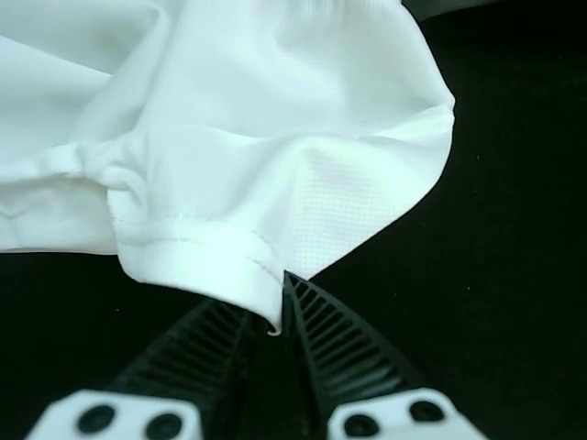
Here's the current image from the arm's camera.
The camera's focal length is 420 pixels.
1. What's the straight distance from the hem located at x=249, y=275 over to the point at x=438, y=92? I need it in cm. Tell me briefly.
They're about 10.8 centimeters apart.
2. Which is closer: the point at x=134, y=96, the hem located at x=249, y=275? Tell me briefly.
the hem located at x=249, y=275
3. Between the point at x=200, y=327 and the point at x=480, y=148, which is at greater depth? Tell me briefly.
The point at x=480, y=148.
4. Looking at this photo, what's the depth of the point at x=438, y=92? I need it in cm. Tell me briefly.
16.8 centimeters or so.
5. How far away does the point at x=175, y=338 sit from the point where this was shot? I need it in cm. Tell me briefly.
Maybe 9.9 centimeters.
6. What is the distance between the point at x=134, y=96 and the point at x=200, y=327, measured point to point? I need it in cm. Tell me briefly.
approx 10.3 centimeters
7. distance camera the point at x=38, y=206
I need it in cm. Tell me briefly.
Somewhere near 16.5 centimeters.
